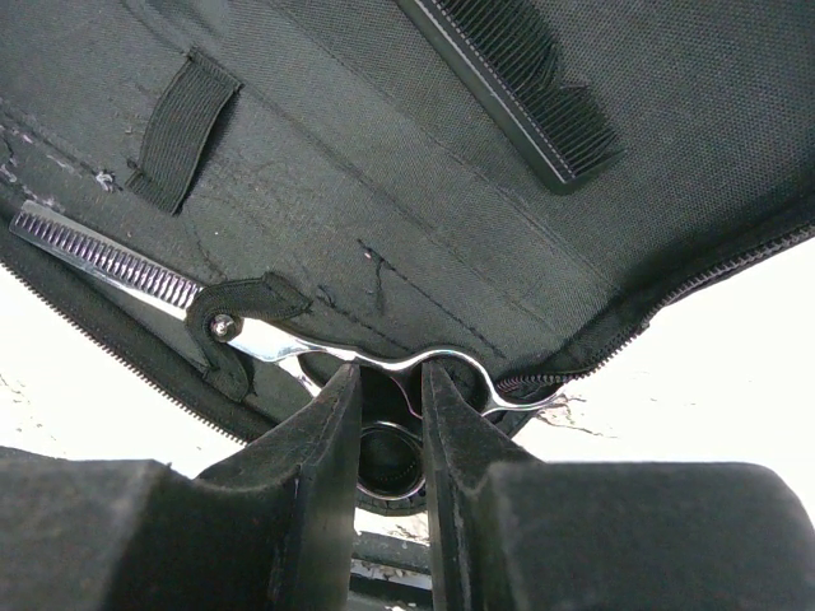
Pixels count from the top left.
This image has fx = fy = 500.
Which of the toothed blade seen at (108, 257) and the open black zip-up fabric case seen at (382, 191) is the closer one to the gripper's fingertips?
(1) the open black zip-up fabric case
(2) the toothed blade
Answer: 1
To reach the black elastic strap seen at (248, 303), which vertical direction in the picture must the open black zip-up fabric case seen at (382, 191) travel?
(1) up
(2) down
Answer: 2
To be horizontally centred in the wrist-camera photo, does the black elastic strap seen at (248, 303) need to move right or left?
(1) right
(2) left
Answer: 1
